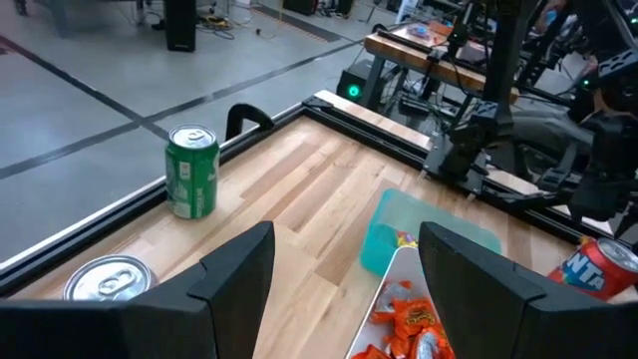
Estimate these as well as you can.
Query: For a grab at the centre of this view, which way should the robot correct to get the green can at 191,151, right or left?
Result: left
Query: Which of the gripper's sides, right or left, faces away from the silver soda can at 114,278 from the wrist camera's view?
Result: right
